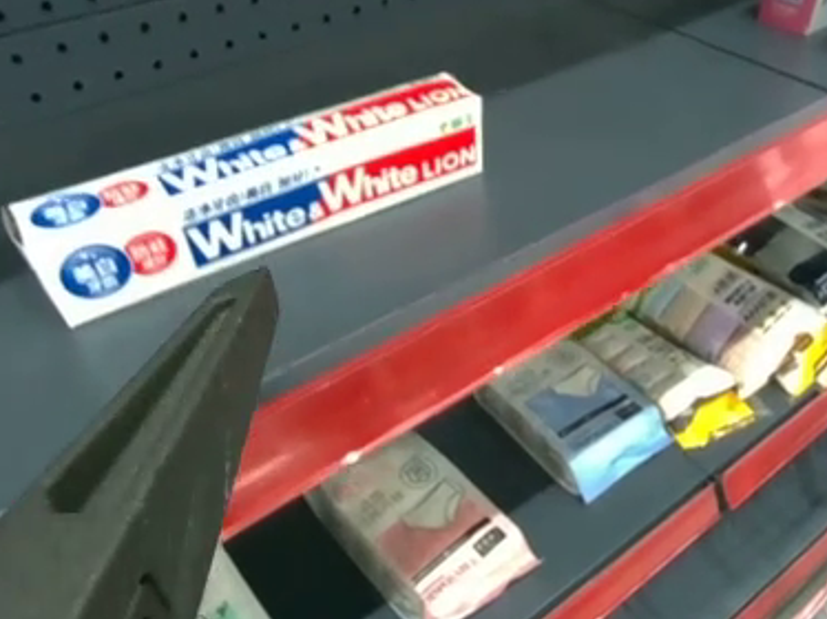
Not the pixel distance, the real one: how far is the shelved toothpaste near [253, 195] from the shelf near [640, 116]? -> 219 millimetres
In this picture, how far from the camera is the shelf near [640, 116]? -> 405 millimetres
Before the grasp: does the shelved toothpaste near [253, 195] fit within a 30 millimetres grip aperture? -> No
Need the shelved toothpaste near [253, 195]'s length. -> 198 millimetres
